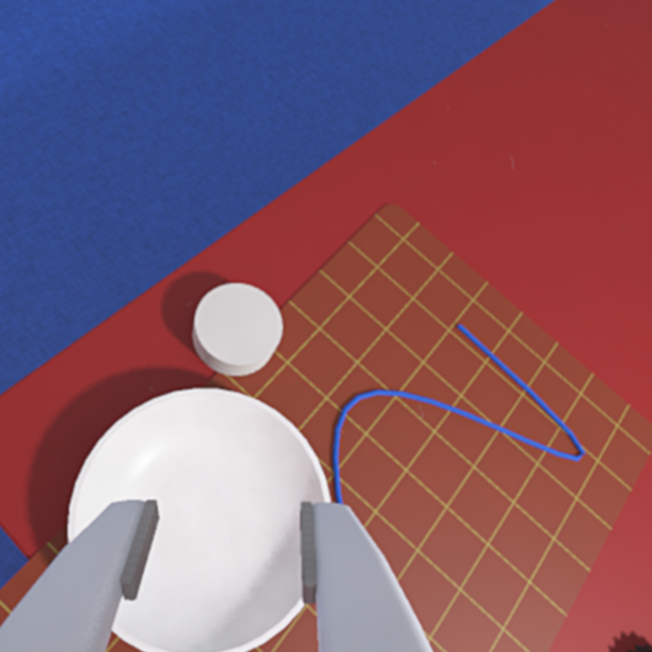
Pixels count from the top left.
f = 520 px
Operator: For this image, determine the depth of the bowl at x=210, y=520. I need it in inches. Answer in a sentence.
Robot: It's about 11.7 inches away.
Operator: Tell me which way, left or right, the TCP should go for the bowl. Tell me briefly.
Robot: left
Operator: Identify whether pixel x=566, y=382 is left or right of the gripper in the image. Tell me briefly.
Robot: Right, as far as I can tell.
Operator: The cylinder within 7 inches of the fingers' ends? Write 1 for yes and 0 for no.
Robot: 0
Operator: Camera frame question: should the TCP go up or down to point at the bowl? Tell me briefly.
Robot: Down.
